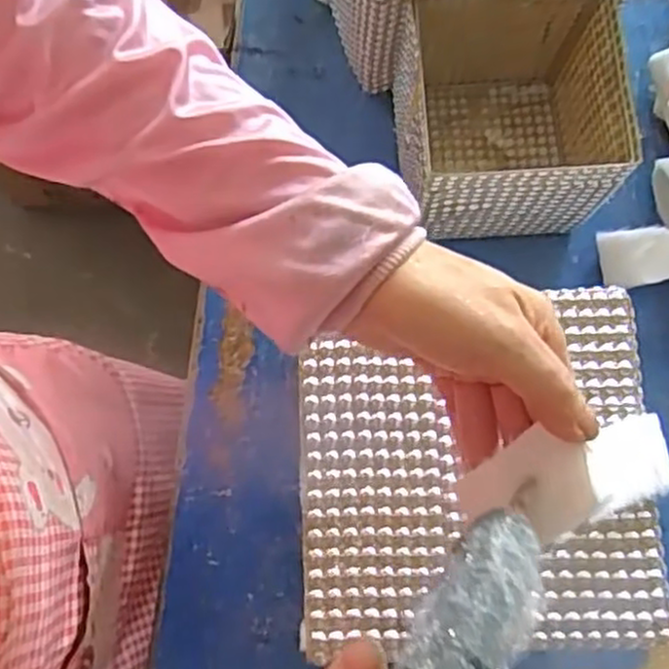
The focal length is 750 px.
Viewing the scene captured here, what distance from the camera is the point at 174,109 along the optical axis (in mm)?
280

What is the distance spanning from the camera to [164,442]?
738 millimetres

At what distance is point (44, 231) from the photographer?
4.727ft

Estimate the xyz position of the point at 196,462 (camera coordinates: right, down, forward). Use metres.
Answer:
(-0.117, 0.107, 0.641)

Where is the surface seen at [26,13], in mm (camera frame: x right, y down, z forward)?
(-115, -120, 274)

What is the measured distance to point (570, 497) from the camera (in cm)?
30.3

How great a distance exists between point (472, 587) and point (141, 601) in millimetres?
525

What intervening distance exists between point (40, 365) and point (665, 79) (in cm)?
62.8

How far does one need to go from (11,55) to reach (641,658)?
0.62 metres

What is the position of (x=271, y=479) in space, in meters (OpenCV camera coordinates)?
(-0.054, 0.122, 0.642)

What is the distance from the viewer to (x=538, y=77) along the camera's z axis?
2.381 ft

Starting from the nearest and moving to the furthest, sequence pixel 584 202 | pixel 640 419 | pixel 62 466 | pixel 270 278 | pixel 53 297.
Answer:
pixel 270 278, pixel 640 419, pixel 62 466, pixel 584 202, pixel 53 297

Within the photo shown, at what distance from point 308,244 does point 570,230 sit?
0.48m

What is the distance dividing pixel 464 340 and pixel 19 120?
7.81 inches

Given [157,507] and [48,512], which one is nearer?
[48,512]

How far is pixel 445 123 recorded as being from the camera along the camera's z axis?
0.71 m

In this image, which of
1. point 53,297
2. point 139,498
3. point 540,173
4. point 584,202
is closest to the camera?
point 540,173

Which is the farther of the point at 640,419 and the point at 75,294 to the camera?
the point at 75,294

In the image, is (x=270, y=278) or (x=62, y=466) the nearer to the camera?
(x=270, y=278)

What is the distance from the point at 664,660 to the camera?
63.3 centimetres

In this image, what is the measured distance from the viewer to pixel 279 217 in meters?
0.28

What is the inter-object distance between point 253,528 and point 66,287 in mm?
960

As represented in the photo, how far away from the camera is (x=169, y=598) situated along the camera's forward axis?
24.26 inches
